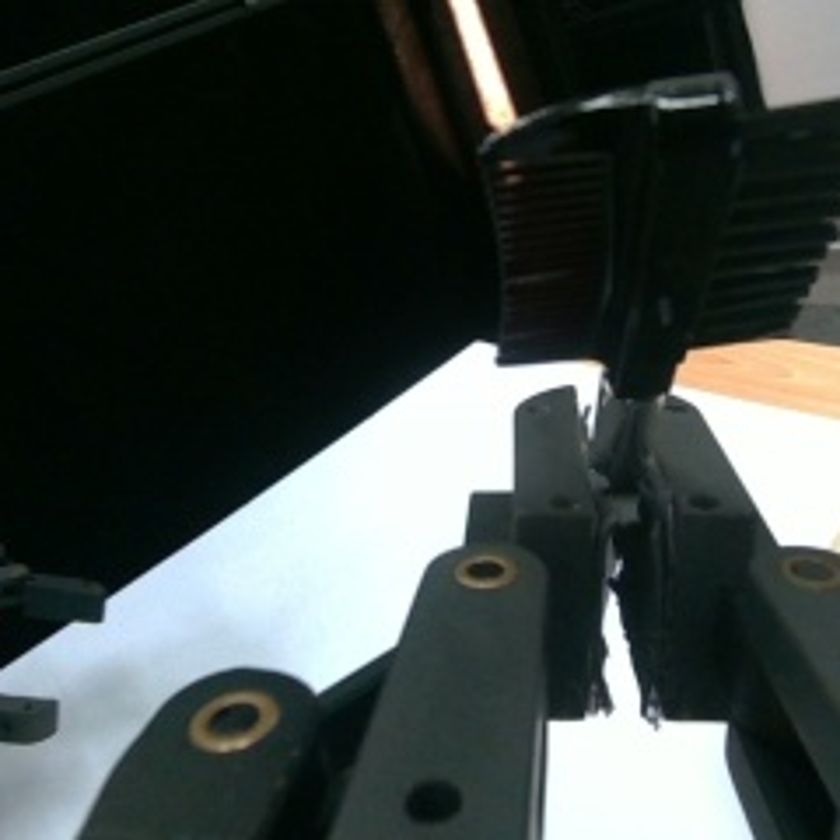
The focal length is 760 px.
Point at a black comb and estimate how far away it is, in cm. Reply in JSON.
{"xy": [673, 197], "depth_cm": 6.5}
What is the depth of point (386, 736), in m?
0.05
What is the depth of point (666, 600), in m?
0.08
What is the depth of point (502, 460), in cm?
52.2
